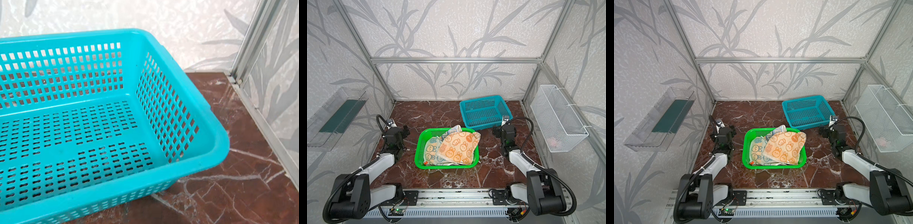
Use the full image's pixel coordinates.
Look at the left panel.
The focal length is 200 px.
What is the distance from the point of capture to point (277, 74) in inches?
16.72

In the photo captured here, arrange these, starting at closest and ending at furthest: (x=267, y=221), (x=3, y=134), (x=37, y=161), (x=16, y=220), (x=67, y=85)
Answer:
1. (x=16, y=220)
2. (x=267, y=221)
3. (x=37, y=161)
4. (x=3, y=134)
5. (x=67, y=85)

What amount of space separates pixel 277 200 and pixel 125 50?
1.028 ft

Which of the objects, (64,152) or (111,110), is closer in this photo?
(64,152)

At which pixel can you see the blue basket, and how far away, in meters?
(217, 142), 0.188 meters

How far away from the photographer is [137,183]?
0.491 feet

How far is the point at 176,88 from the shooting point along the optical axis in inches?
10.16

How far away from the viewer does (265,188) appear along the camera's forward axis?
0.904 feet

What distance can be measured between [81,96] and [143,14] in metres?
0.20

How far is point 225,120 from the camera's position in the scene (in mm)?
368

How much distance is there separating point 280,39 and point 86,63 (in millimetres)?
382

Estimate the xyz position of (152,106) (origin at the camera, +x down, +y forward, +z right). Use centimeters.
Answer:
(-0.7, 31.6, 0.4)

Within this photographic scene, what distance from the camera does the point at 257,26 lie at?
1.466 feet

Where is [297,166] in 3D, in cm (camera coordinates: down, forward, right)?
(9.7, 36.9, 27.6)

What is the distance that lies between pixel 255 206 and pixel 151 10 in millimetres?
377

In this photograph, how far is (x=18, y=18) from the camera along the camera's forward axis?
394 millimetres

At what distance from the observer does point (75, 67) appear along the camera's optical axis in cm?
33.5

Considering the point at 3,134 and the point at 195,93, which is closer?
the point at 195,93
